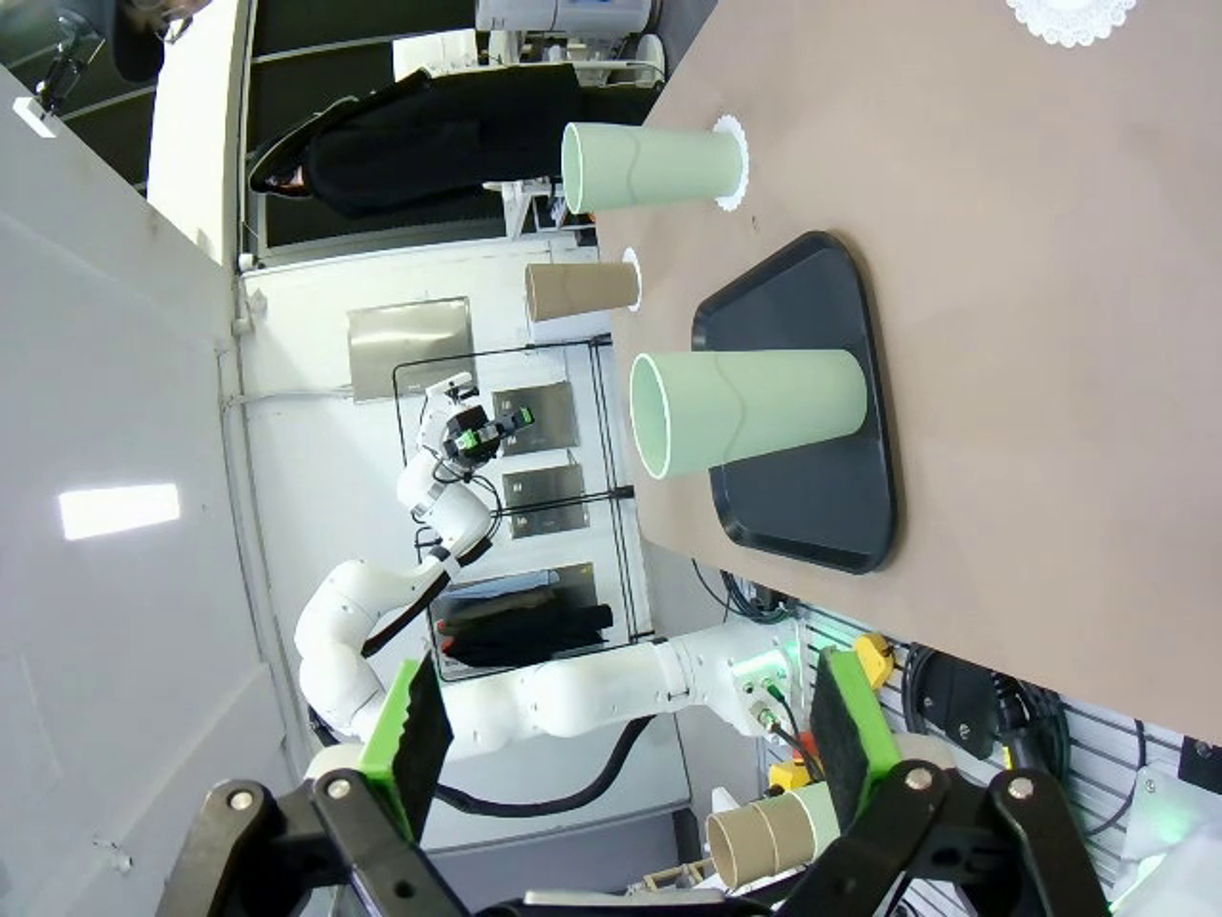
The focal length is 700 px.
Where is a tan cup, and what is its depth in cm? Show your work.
Location: (562, 291)
Edges: (582, 264), (582, 312)
Apparent size = 312 − 264 = 48 px
True size ≈ 6.9 cm
Depth = focal length × true size / apparent size = 700 × 6.9 / 48 = 100.6 cm
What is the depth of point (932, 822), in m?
0.084
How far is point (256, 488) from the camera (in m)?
3.944
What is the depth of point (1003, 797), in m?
0.087
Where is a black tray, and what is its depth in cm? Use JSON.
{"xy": [816, 505], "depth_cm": 57.9}
